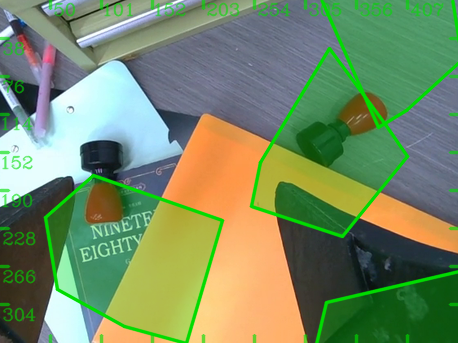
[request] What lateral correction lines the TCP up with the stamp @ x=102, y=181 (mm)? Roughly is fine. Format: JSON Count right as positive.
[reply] {"right_mm": -69}
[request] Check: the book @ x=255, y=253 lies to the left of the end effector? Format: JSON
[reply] {"estimate": false}
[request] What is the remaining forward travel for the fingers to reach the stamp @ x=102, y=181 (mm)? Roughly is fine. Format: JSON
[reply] {"estimate_mm": 104}
